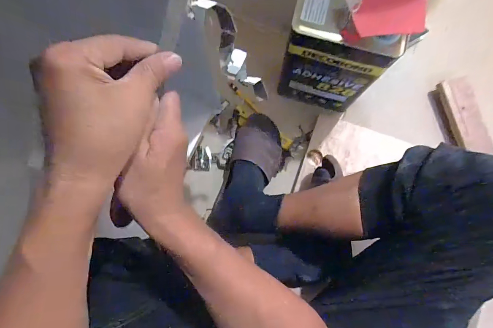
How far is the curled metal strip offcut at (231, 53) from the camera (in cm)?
31.4
